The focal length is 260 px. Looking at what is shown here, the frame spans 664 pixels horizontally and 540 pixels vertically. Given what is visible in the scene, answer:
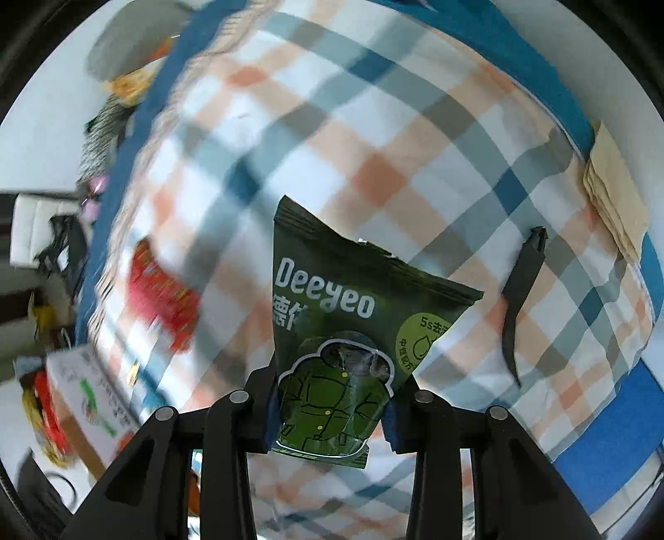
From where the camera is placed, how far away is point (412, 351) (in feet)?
0.25

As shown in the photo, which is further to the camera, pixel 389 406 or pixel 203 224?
pixel 203 224

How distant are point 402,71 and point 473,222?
0.14 metres

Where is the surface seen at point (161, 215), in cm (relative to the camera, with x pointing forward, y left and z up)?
(21.7, 17.5, 6.9)

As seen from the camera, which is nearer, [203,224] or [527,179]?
[527,179]

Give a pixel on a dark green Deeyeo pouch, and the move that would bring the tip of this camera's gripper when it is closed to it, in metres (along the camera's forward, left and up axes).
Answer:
(332,332), offset (-0.053, 0.001, 0.021)

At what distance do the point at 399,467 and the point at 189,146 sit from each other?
0.39 m

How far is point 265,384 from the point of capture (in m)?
0.09

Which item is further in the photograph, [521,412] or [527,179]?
[521,412]

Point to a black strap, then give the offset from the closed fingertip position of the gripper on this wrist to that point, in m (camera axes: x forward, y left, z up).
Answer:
[523, 294], offset (0.032, -0.152, 0.027)

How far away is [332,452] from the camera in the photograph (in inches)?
3.55

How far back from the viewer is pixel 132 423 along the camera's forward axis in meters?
0.27

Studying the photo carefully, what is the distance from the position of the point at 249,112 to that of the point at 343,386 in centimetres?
21.7

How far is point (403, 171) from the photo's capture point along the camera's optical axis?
0.552 ft

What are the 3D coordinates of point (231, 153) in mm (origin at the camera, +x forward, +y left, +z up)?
(187, 84, 110)

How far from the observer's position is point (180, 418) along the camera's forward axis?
2.60 inches

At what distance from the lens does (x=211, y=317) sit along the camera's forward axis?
0.706 ft

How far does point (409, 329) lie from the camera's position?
75 mm

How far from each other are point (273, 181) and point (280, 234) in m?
0.13
